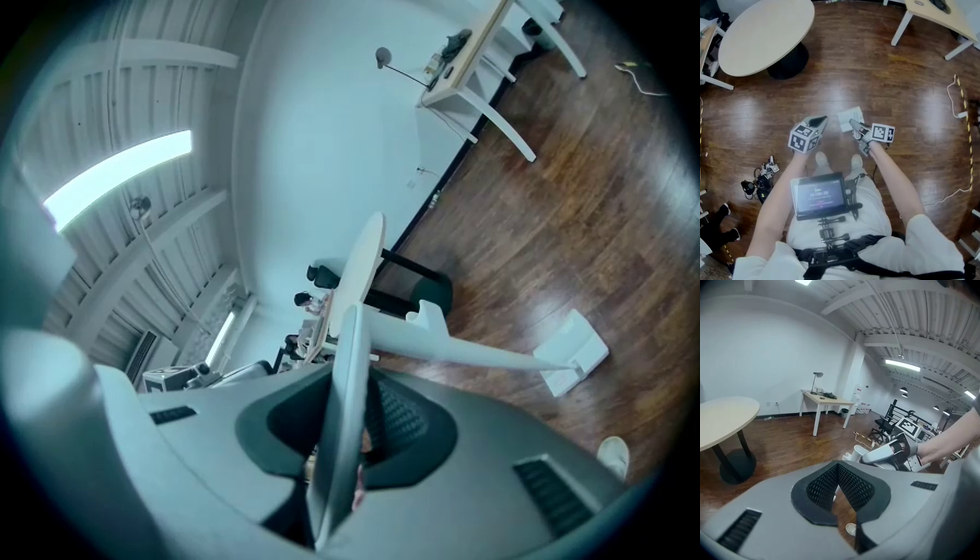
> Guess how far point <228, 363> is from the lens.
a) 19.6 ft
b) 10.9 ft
b)
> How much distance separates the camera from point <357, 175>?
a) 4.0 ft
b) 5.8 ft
b)
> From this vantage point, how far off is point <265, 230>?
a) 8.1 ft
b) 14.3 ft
a)
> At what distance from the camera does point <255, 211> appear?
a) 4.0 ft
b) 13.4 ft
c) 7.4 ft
c)
